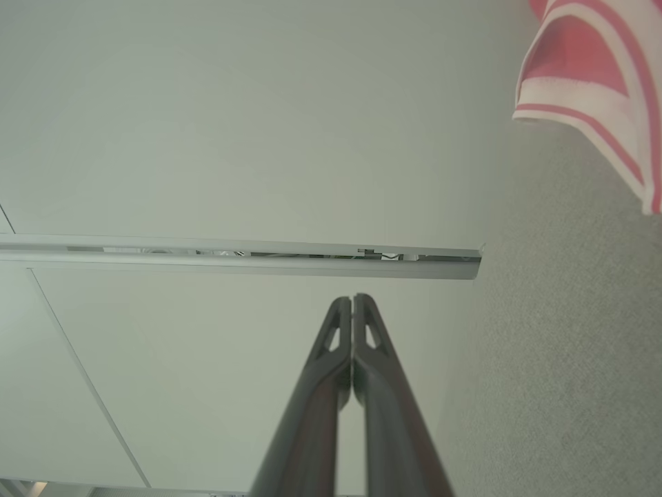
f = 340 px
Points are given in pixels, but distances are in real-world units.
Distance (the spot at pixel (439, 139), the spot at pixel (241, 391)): 75.1 centimeters
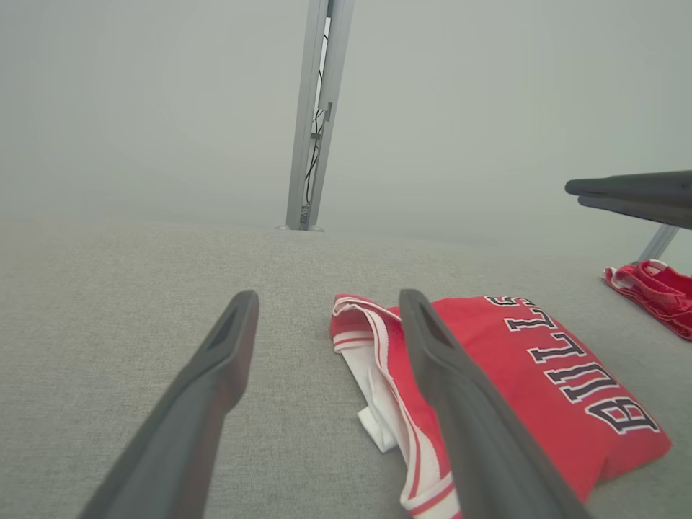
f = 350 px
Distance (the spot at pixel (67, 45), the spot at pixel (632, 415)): 82.5 centimeters
